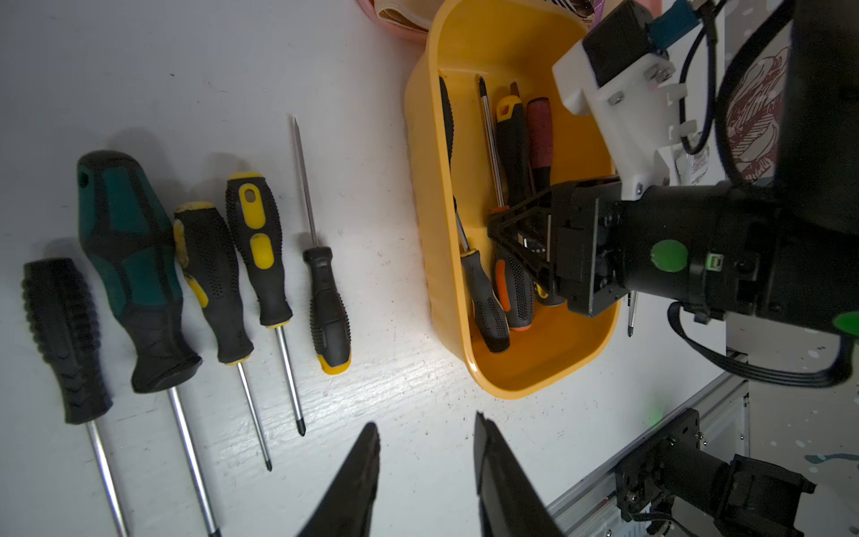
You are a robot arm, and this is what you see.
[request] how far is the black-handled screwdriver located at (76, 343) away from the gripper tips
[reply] Roughly 6.6 inches
